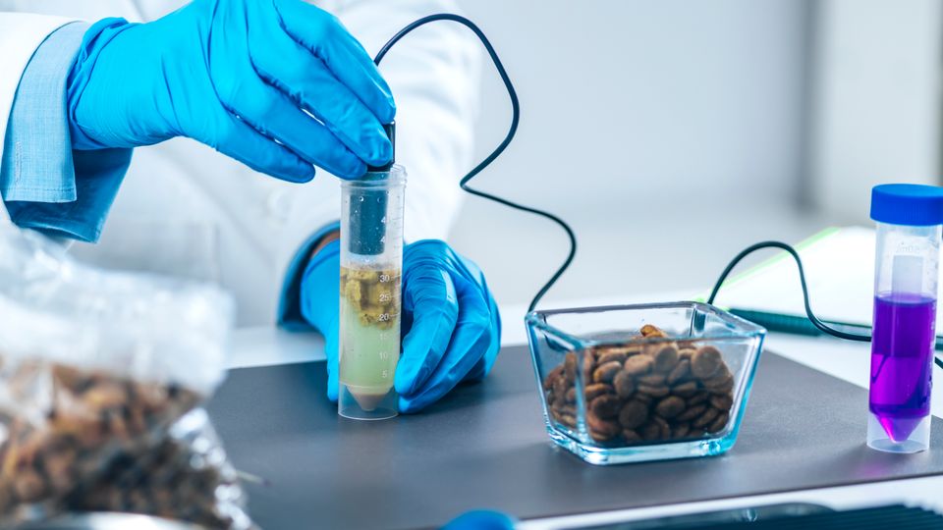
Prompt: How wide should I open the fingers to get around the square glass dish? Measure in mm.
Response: 89 mm

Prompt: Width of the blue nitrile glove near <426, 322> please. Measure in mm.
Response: 100 mm

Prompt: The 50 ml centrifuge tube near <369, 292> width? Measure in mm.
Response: 27 mm

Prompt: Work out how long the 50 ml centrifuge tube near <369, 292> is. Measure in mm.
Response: 114 mm

